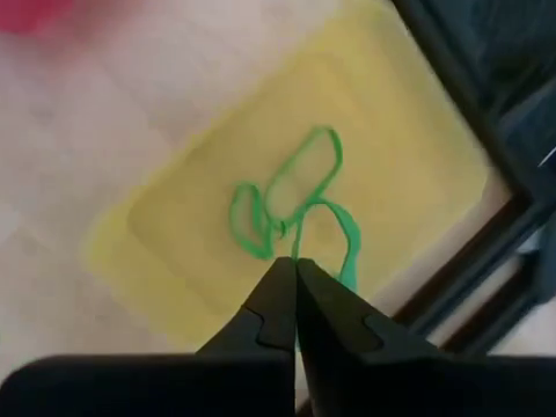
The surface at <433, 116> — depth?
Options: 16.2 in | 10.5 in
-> 10.5 in
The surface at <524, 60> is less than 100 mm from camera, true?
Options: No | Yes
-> No
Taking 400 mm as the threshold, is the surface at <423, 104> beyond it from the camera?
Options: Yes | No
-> No
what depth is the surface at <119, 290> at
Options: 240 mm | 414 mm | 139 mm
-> 240 mm
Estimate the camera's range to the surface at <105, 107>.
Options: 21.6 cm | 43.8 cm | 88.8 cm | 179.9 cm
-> 21.6 cm
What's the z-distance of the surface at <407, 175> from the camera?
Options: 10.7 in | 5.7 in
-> 10.7 in
